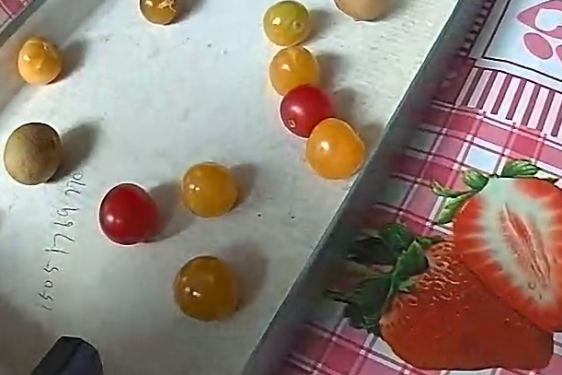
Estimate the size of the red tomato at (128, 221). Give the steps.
Physical size: about 2.2 cm
Edge pixels: (128, 183), (128, 244)
Size in the image = 244 - 183 = 61 px
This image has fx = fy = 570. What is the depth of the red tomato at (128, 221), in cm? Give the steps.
Depth = focal length * physical size / size in the image = 570 * 2.2 / 61 = 20.6 cm
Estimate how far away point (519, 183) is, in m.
0.206
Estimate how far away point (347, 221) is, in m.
0.180
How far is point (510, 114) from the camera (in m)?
0.222
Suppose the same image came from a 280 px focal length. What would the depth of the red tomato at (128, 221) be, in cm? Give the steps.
Depth = focal length * physical size / size in the image = 280 * 2.2 / 61 = 10.1 cm
